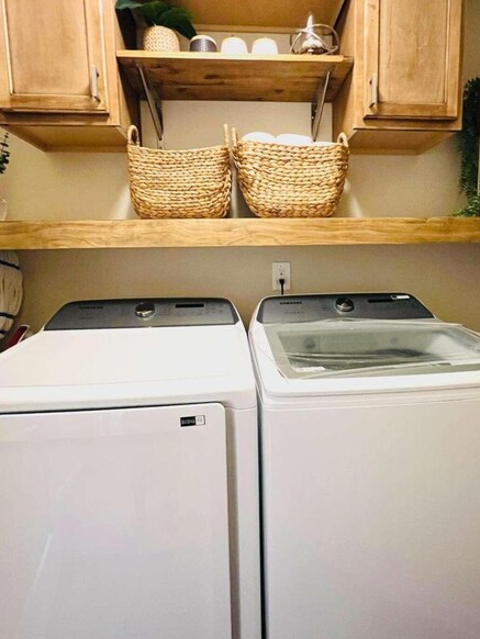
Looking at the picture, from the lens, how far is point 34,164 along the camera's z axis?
172 centimetres

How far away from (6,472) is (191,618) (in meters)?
0.54

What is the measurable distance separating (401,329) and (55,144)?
1521 millimetres

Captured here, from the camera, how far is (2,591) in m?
0.95

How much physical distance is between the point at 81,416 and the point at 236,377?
345 mm

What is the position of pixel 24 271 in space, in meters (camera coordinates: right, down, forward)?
(-0.89, -0.20, 1.76)

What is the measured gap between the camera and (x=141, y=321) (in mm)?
1507

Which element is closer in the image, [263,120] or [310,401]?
[310,401]

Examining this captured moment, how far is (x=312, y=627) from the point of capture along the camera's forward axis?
3.23 feet

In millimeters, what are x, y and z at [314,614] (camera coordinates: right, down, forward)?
(184, 707, 978)

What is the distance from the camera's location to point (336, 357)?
1.27 m

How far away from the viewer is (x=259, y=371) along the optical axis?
1.04m

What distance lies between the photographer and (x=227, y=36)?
165 centimetres

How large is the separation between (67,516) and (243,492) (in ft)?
1.26

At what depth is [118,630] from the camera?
97 centimetres

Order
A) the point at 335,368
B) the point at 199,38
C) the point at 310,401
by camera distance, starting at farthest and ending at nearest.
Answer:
the point at 199,38, the point at 335,368, the point at 310,401

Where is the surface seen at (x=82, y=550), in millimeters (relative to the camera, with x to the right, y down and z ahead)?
(-341, 507, 938)

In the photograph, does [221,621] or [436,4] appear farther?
[436,4]

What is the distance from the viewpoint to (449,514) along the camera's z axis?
945 mm

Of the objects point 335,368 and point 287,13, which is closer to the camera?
point 335,368

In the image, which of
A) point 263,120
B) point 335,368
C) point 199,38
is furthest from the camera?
point 263,120

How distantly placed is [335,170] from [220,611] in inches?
51.6

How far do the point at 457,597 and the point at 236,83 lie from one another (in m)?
1.78
